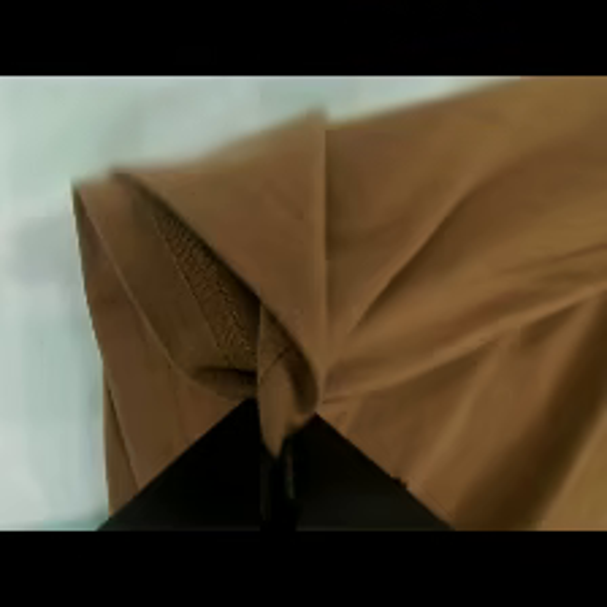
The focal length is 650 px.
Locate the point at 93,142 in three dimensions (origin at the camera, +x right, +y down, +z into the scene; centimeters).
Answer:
(-6.0, -5.5, 20.7)

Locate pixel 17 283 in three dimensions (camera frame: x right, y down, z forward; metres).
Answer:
(-0.084, -0.010, 0.207)

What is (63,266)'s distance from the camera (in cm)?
21.1

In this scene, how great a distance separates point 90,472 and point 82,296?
0.064m

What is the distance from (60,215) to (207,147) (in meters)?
0.054

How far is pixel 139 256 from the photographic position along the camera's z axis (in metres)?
0.218

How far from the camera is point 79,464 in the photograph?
23.0 cm

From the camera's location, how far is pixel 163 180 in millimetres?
216

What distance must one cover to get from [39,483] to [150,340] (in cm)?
6.4

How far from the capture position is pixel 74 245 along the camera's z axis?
8.37 inches

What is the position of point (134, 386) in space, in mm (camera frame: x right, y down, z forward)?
(-50, 24, 220)

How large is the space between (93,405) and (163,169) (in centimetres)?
8.5

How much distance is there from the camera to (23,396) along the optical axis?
0.709ft

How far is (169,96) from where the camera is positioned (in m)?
0.214

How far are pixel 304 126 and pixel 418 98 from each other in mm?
51

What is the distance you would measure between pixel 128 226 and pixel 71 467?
87 mm

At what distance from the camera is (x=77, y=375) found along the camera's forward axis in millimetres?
222

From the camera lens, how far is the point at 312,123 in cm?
23.5
